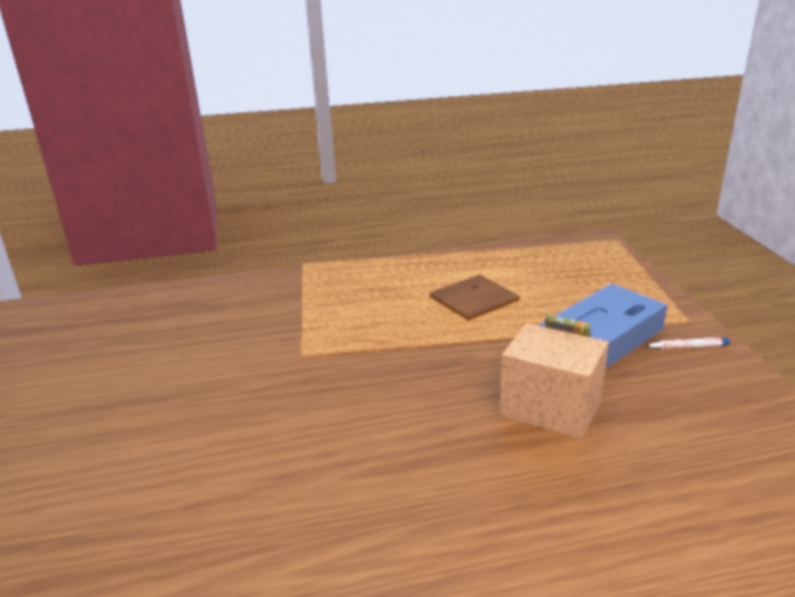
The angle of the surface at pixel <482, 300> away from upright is 89°.
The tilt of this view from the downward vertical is 62°.
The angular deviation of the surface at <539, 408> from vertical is 0°.
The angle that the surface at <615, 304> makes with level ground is 1°.
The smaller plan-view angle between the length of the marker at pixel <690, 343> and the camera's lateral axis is 2°.
